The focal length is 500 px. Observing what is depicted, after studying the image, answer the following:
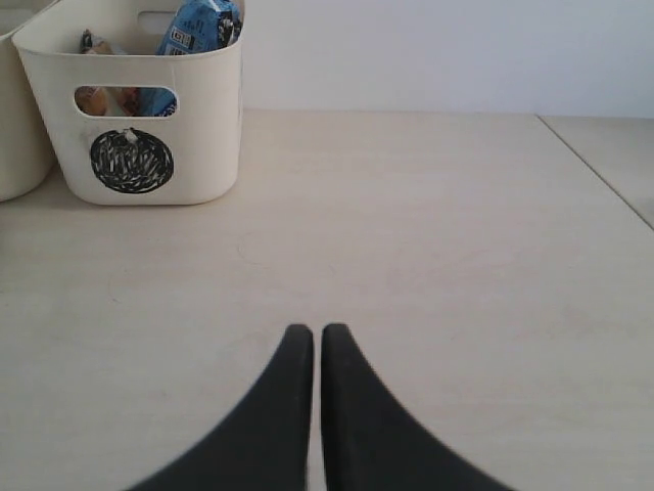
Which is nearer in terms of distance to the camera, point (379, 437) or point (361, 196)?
point (379, 437)

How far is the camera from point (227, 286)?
1.283 ft

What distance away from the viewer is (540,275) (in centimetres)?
41.9

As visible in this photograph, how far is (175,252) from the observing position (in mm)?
423

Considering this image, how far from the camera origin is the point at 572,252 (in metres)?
0.449

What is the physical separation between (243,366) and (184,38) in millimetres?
305

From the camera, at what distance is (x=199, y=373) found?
325 millimetres

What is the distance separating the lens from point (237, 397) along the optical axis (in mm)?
313

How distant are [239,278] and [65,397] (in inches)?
5.60

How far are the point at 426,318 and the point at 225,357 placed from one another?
0.484 feet

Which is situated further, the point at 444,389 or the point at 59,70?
the point at 59,70

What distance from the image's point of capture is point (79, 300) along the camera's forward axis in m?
0.374

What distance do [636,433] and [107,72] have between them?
43.1 cm

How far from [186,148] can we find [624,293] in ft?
1.246

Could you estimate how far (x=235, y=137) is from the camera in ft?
1.558

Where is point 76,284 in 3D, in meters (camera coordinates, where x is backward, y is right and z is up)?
(-0.386, -0.189, -0.046)

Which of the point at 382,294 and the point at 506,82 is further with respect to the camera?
the point at 506,82

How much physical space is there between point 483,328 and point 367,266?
0.339ft

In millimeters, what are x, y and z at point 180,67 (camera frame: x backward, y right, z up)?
(-383, -109, 119)

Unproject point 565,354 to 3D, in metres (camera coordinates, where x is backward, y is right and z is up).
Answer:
(-0.353, 0.167, -0.090)

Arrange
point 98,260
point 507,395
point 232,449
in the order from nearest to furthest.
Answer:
point 232,449 → point 507,395 → point 98,260

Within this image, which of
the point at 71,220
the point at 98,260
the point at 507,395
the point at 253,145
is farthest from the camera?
the point at 253,145

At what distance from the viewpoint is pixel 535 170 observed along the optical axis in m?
0.568
